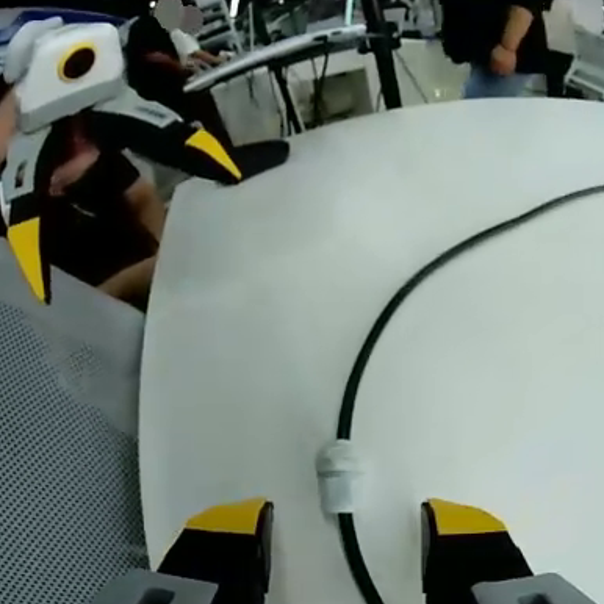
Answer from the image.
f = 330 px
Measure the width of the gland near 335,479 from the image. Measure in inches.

The gland near 335,479: about 0.8 inches.

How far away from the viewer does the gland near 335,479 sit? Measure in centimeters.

Somewhere near 14.3 centimeters.

